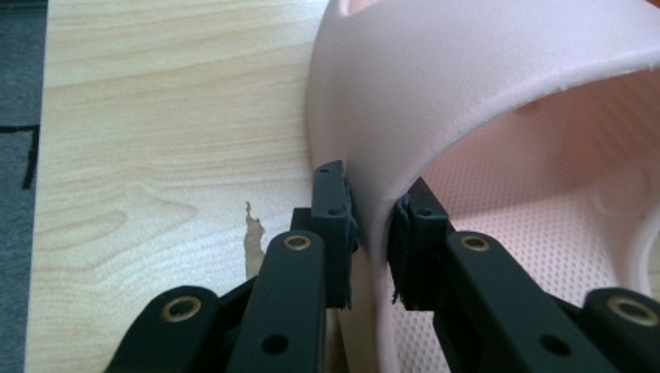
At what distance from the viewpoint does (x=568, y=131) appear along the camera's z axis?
0.523 ft

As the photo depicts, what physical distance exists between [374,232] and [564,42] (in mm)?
60

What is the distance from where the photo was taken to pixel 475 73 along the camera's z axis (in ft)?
0.251

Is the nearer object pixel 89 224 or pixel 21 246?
pixel 89 224

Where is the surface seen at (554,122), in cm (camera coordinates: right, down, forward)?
(10.9, -3.2, 16.3)

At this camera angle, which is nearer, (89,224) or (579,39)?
(579,39)

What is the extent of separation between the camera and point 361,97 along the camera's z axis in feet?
0.319

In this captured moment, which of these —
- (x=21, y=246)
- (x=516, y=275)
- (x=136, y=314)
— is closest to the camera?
(x=516, y=275)

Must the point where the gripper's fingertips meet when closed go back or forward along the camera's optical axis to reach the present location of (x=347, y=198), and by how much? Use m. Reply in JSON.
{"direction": "back", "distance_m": 0.023}

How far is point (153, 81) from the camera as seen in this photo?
145mm

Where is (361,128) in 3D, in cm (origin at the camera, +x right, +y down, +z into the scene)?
(0.9, -1.6, 9.5)

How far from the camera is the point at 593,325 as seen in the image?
5.7 centimetres

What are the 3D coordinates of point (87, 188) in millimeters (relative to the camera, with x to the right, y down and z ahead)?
(-91, 1, 125)

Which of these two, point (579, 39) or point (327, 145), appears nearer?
point (579, 39)

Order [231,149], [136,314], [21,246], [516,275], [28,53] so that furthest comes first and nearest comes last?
1. [28,53]
2. [21,246]
3. [231,149]
4. [136,314]
5. [516,275]

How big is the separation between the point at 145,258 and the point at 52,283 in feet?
0.097

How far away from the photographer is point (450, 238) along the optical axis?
7.5 cm

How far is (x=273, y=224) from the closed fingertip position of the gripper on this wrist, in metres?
0.039

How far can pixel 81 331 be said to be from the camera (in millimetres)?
109

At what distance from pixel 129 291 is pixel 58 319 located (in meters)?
0.022

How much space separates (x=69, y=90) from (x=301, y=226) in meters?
0.124

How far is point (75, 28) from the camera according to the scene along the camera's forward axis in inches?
5.87

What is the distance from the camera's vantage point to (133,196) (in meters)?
0.127

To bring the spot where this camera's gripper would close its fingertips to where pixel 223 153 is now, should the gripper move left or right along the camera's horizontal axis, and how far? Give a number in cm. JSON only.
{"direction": "left", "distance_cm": 5.3}

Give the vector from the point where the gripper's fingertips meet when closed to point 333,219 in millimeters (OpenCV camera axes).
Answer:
(-9, 6, -34)

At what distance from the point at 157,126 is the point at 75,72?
0.044 m

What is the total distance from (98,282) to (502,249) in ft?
0.411
